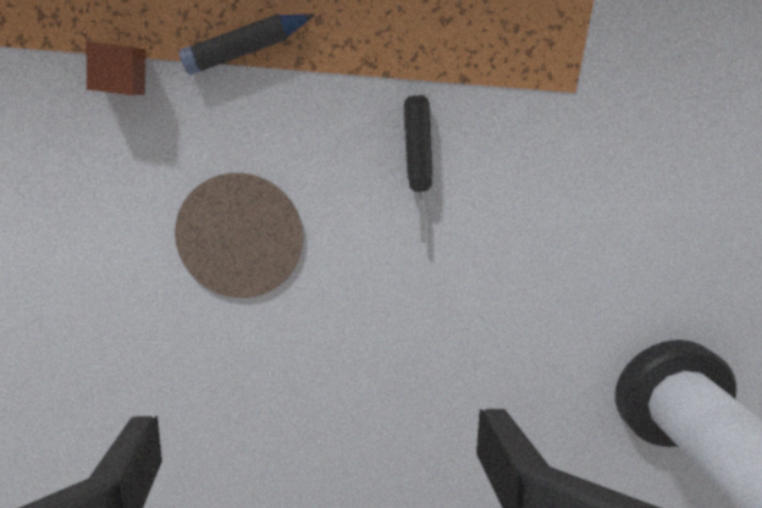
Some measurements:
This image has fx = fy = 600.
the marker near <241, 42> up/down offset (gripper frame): 12.7 centimeters up
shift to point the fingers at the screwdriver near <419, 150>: 7.5 centimeters right, 5.6 centimeters up
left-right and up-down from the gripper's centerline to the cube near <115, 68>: 12.7 centimeters left, 10.9 centimeters up
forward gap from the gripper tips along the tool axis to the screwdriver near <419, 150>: 28.5 centimeters
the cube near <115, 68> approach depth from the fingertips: 27.6 centimeters
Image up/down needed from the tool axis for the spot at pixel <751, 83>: Up
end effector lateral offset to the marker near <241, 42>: 4.6 centimeters left
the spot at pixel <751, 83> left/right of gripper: Right
